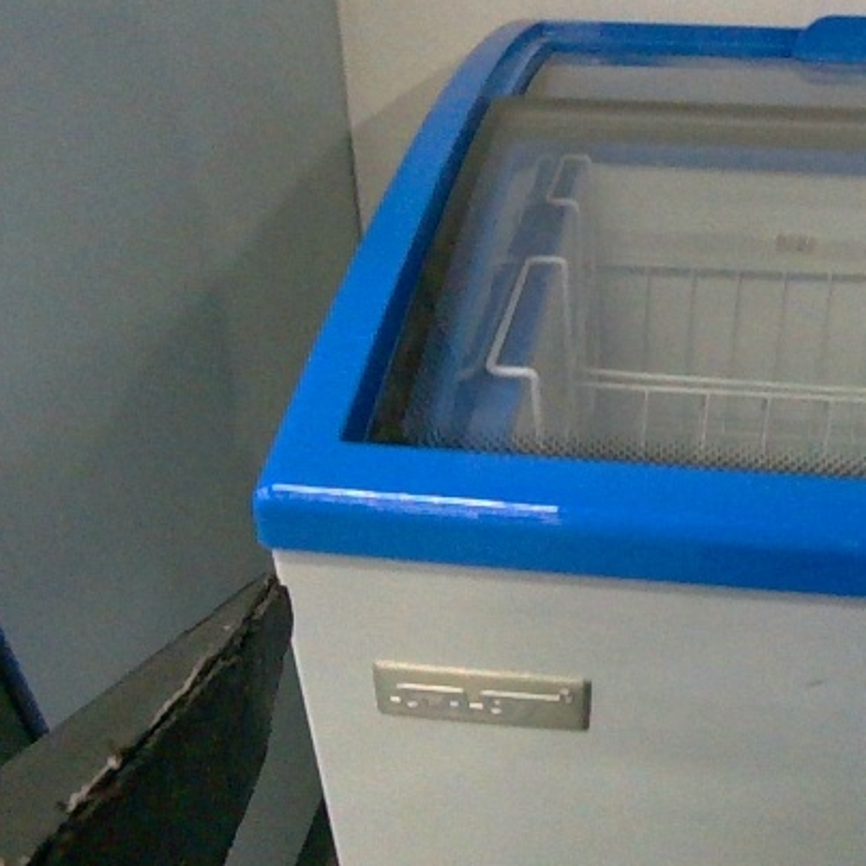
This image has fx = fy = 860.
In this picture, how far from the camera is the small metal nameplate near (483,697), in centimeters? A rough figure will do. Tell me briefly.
The small metal nameplate near (483,697) has a depth from the camera of 28 centimeters.
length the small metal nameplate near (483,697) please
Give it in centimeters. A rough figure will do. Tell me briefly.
The maximum extent of the small metal nameplate near (483,697) is roughly 7 centimeters.
